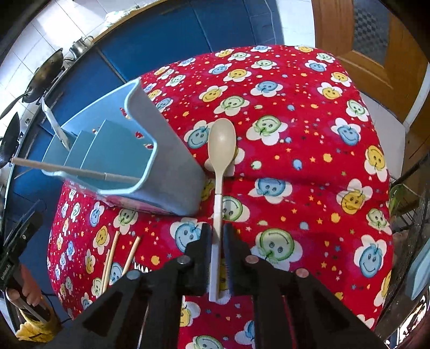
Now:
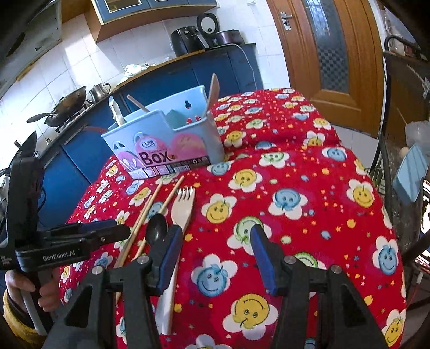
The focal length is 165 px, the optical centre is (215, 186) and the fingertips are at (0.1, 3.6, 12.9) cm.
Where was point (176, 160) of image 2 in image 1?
[129, 207]
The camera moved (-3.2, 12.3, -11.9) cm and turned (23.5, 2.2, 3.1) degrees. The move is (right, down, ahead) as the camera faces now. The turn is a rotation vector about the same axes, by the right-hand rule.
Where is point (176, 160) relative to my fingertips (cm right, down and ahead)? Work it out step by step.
Same point in image 1: (129, 207)
Lens distortion: noticeable, but triangulation still works here
Corrected for the turn = (129, 207) rotated by (-23.5, -2.2, -3.1) degrees = (109, 292)
Disparity in y = 292 - 160 = 132 px
Pixels from centre = 292 - 186 = 106 px
Depth = (focal length · move down - pixels from centre · move ahead) / disparity = (165 · 12.3 - 106 · (-11.9)) / 132 = (2029.5 - (-1261.4)) / 132 = 3290.9 / 132 = 24.9 cm
Right of the camera = (x - centre x) · depth / focal length = (176 - 215) · 24.9 / 165 = -5.9 cm
Down from the camera = (y - centre y) · depth / focal length = (160 - 186) · 24.9 / 165 = -3.9 cm
Offset = (right, down, depth) - fingertips = (-5.9, -3.9, 24.9) - (0.1, 3.6, 12.9) = (-6.0, -7.5, 12.0) cm
Between the fingers? no
